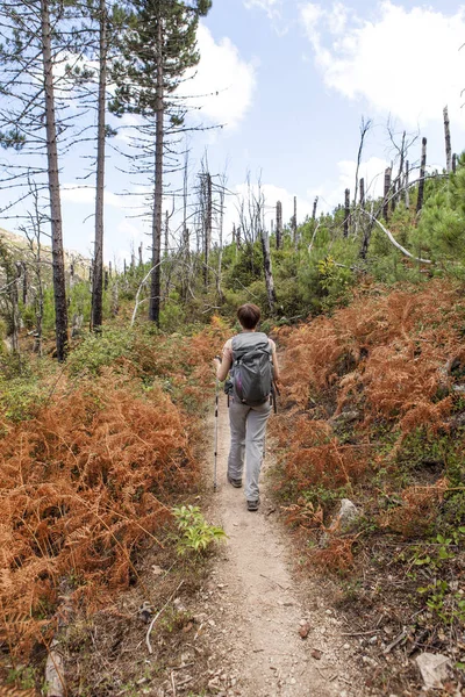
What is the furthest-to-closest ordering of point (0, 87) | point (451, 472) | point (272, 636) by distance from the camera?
point (0, 87) > point (451, 472) > point (272, 636)

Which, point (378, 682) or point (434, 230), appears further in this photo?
point (434, 230)

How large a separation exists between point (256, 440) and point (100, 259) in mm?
12123

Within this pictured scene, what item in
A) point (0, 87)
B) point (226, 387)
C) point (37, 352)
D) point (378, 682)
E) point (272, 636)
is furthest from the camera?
point (37, 352)

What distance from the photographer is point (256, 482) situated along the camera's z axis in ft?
16.3

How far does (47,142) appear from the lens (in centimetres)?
1187

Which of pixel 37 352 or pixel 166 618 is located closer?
pixel 166 618

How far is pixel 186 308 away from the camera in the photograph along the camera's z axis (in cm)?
1914

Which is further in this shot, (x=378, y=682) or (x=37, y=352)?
(x=37, y=352)

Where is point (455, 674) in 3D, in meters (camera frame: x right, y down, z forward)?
(1.42, 2.08, 2.62)

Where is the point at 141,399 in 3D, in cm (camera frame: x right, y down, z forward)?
(-146, 81, 655)

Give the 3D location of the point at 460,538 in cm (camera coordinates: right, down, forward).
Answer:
(190, 158, 341)

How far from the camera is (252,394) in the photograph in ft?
15.4

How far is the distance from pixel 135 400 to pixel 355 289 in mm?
6463

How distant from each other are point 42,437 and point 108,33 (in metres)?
15.4

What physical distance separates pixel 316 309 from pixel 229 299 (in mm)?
6006

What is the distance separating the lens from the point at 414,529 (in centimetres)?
367

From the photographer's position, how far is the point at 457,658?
269 centimetres

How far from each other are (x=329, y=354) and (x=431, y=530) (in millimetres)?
4386

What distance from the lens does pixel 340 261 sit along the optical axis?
1246 centimetres

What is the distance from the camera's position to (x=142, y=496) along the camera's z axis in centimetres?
498

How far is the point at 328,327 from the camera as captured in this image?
866cm

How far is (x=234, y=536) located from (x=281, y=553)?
0.58 metres
